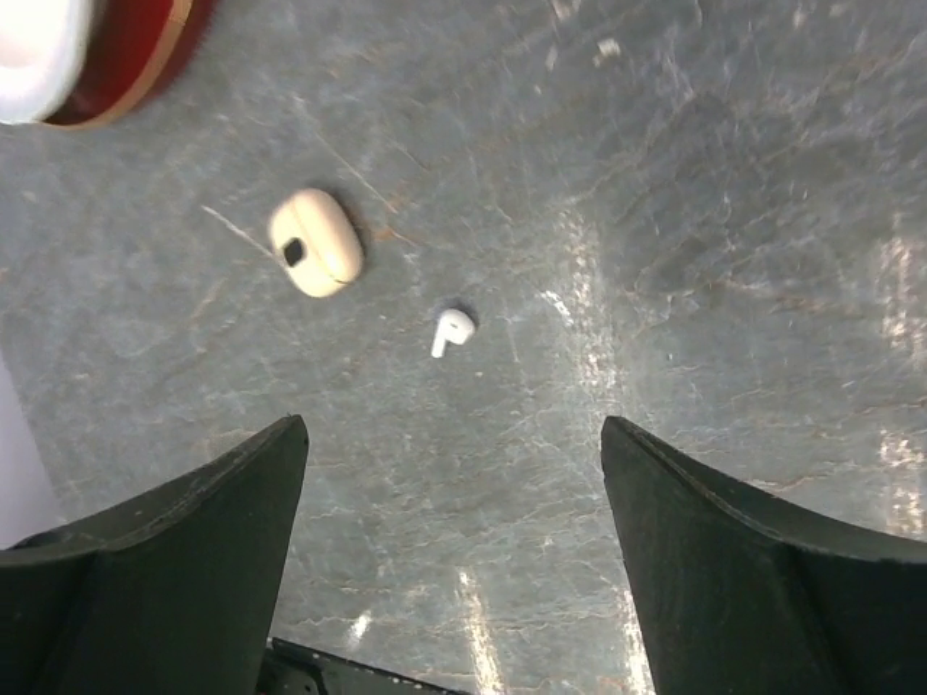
the closed peach case near (316, 243) lateral side: Left.
tool tip to the closed peach case near (316, 243) along axis: 14 centimeters.
